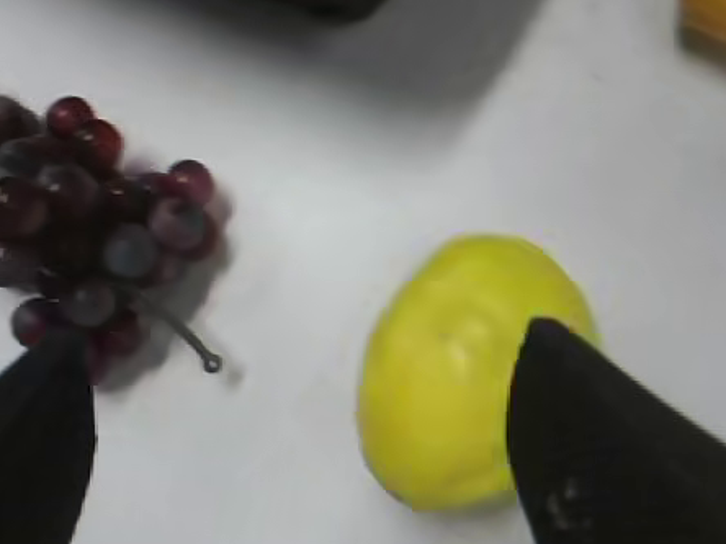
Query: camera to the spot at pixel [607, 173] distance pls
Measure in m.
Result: 0.270 m.
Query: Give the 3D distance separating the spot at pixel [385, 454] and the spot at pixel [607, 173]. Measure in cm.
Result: 12.1 cm.
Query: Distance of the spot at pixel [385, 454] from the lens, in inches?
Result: 8.7 in.
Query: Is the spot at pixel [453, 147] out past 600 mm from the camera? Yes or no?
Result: No.
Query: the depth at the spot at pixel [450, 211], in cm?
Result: 27.4 cm.
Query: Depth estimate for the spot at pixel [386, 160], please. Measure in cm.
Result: 27.9 cm.
